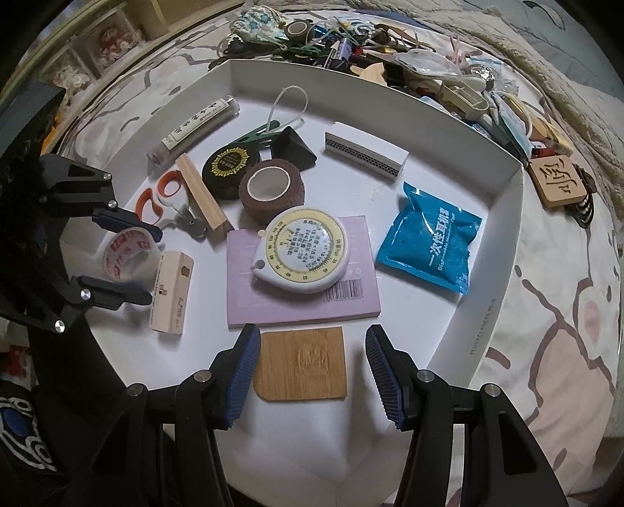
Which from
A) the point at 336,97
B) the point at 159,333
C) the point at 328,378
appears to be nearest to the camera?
the point at 328,378

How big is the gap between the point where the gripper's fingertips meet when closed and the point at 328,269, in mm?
37

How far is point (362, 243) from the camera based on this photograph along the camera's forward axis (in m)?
0.151

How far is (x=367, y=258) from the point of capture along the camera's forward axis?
0.480 ft

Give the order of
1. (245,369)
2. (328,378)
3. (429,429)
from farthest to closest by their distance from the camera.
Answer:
1. (328,378)
2. (245,369)
3. (429,429)

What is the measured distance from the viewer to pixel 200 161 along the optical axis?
0.194m

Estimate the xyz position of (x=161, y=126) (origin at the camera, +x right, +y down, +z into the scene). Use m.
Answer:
(-0.157, -0.146, 0.180)

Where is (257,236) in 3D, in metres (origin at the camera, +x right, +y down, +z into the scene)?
(-0.037, -0.021, 0.155)

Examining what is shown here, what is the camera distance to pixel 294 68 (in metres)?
0.171

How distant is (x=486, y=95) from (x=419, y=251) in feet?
0.872

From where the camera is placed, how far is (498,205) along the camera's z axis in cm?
14.8

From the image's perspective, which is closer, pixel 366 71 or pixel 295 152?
pixel 295 152

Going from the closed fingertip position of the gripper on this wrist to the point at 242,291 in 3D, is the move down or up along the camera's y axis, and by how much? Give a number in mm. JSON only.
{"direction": "up", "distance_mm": 22}

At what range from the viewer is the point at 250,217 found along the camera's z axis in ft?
0.550

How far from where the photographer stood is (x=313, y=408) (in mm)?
129

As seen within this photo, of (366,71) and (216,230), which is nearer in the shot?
(216,230)

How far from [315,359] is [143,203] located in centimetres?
20.9

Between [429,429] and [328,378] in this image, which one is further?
[328,378]

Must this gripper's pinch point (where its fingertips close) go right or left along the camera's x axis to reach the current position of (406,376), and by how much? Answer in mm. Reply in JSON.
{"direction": "right", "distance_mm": 33}

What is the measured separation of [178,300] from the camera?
0.474 feet

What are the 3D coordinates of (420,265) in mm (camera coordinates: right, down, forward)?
(66, -2, 140)

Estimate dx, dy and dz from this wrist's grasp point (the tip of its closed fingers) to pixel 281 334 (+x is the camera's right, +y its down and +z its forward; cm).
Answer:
(-2.0, 0.2, 0.7)

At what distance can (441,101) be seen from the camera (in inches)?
8.35

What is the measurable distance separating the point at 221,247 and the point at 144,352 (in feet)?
0.345

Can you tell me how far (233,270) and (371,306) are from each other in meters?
0.089

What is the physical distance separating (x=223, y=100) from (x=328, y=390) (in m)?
0.270

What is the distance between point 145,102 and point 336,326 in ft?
1.348
